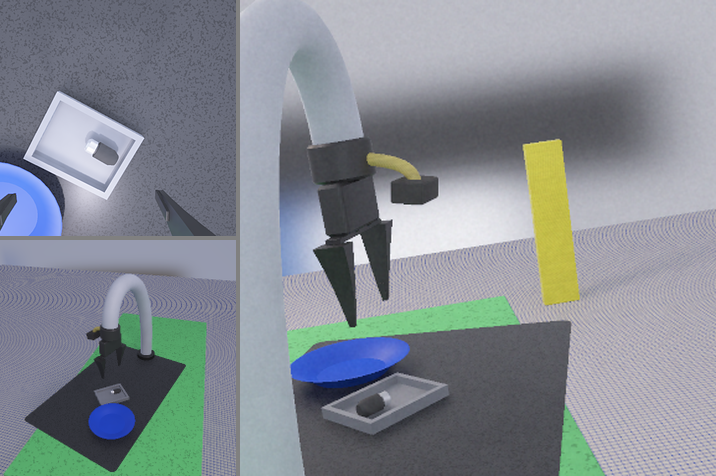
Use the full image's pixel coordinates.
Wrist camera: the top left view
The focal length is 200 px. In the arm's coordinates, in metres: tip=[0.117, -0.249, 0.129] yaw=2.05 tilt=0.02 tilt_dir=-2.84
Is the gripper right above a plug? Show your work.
Plug: at (101, 152)
Where the gripper would land: (90, 148)
Gap right in the picture ≈ 0.014 m
Gap up in the picture ≈ -0.006 m
Picture right, in the arm's axes = (cos(yaw), sin(yaw)) = (cos(2.05), sin(2.05)) = (-0.461, 0.887)
Picture up, in the arm's axes = (-sin(yaw), cos(yaw)) = (-0.887, -0.461)
Move = gap right * picture right + gap up * picture up = 0.014 * (-0.461, 0.887) + (-0.006) * (-0.887, -0.461) = (-0.001, 0.015) m
Goal = tip + move = (0.117, -0.249) + (-0.001, 0.015) = (0.116, -0.234) m
Length of the move = sqrt((-0.001)^2 + 0.015^2) = 0.015 m
Lined up (within 0.02 m)? 0.015 < 0.02, so yes
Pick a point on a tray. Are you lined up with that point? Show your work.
Tray: at (70, 141)
Where the gripper would land: (90, 148)
Gap right in the picture ≈ -0.025 m
Gap up in the picture ≈ 0.002 m
Picture right, in the arm's axes = (cos(yaw), sin(yaw)) = (cos(2.05), sin(2.05)) = (-0.461, 0.887)
Picture up, in the arm's axes = (-sin(yaw), cos(yaw)) = (-0.887, -0.461)
Move = gap right * picture right + gap up * picture up = -0.025 * (-0.461, 0.887) + 0.002 * (-0.887, -0.461) = (0.010, -0.023) m
Goal = tip + move = (0.117, -0.249) + (0.010, -0.023) = (0.127, -0.272) m
Length of the move = sqrt(0.010^2 + (-0.023)^2) = 0.025 m
Lined up (within 0.02 m)? 0.025 >= 0.02, so no
